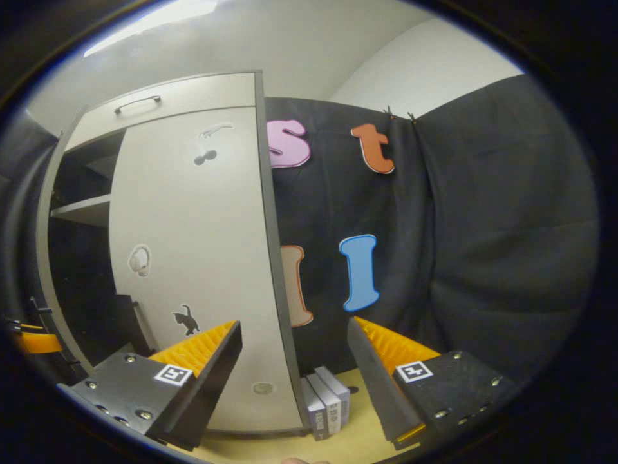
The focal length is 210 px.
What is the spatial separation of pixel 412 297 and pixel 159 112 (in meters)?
1.00

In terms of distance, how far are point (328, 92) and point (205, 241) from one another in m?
2.88

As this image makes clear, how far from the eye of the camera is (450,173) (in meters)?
0.72

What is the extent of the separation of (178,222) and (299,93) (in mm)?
2748

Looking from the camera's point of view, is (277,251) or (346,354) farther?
(346,354)

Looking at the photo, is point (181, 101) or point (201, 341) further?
point (181, 101)

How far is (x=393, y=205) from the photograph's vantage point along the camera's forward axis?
734 millimetres

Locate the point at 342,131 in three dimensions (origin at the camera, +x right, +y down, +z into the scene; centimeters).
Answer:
(13.9, -44.5, 72.1)

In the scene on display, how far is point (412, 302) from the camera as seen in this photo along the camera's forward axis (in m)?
0.73

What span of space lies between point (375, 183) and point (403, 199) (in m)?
0.14

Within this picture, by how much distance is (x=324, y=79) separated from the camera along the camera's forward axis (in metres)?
1.87

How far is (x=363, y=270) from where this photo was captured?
0.67 meters

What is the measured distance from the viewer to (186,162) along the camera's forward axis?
0.783 feet

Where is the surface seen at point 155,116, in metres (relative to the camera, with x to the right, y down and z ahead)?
(-0.262, -0.233, 0.233)

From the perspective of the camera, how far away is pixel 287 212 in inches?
24.13

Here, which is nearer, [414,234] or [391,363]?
[391,363]

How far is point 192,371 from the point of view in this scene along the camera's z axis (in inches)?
2.41
